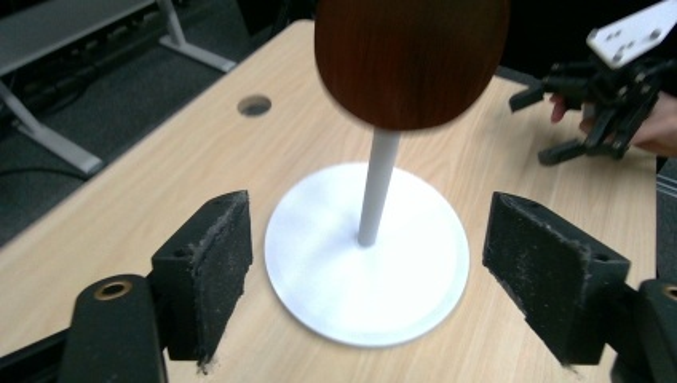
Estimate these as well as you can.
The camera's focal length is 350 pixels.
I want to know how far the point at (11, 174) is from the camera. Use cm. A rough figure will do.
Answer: 128cm
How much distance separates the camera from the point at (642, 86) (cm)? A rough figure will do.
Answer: 33cm
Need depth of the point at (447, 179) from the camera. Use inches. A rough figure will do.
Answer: 17in
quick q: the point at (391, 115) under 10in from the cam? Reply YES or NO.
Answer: YES
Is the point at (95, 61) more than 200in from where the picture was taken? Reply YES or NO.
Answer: NO
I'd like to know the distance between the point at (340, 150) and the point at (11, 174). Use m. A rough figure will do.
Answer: 1.47m
